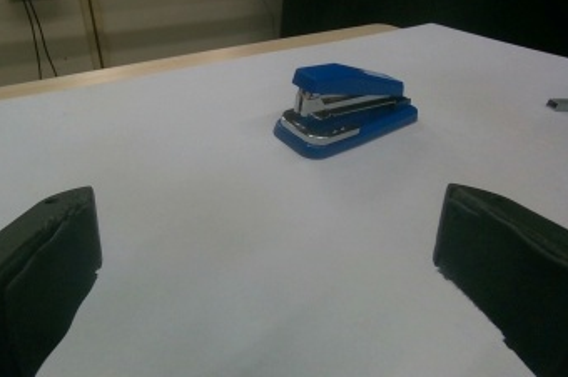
Would you say the blue stapler at pixel [351, 105] is wider than 32 mm? Yes.
Need to know how long the blue stapler at pixel [351, 105] is before moving on. A rough figure will do. I make the blue stapler at pixel [351, 105] about 111 mm.
